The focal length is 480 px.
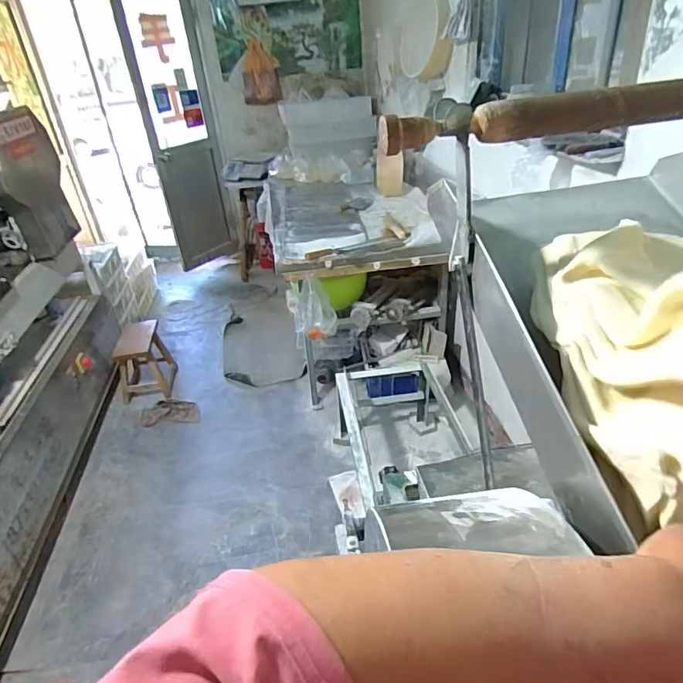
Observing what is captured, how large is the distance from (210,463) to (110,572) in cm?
52.2

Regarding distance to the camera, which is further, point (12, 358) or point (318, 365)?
point (318, 365)

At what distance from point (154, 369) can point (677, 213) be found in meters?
2.097

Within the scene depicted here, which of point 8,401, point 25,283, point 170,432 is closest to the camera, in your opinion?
point 8,401

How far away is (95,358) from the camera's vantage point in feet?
7.023

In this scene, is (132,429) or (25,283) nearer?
(25,283)

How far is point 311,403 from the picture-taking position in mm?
2143

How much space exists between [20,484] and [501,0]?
2.197 m

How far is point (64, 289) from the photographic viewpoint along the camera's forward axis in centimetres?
208.3

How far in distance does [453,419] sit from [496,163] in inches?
33.47

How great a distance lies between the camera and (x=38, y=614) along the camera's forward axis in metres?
1.479

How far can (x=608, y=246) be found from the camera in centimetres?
41.9

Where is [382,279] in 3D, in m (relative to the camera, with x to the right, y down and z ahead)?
(0.186, -0.286, 2.225)

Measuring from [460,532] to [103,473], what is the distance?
1901mm

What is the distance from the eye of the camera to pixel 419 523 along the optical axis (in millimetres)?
342

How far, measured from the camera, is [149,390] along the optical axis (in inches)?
93.01

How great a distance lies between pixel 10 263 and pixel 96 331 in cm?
42.5

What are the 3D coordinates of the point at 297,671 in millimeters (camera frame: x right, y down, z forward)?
(-17, 127, 186)

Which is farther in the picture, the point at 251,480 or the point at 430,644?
the point at 251,480

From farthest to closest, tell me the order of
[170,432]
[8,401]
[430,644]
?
[170,432] > [8,401] > [430,644]

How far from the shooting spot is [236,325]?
2.824 meters

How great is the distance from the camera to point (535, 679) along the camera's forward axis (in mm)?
199

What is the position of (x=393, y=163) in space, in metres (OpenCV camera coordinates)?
(0.243, -0.830, 2.257)
